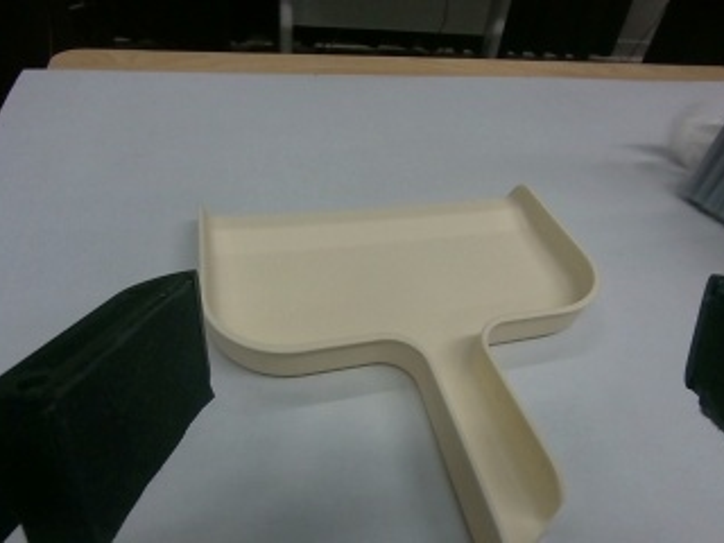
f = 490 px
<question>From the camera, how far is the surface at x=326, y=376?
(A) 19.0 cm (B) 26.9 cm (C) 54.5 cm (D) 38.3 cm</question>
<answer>A</answer>
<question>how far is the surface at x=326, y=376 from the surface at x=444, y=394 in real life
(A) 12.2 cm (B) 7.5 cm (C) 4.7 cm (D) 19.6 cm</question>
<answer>C</answer>
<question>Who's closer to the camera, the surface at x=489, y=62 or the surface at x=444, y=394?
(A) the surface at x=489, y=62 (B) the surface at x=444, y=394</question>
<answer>B</answer>
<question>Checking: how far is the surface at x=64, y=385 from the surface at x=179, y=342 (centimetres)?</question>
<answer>2.3 cm</answer>
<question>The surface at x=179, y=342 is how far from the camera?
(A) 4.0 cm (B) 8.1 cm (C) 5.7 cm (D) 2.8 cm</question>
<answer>B</answer>
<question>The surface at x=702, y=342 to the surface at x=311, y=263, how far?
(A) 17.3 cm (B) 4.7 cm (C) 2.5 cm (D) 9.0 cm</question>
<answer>A</answer>
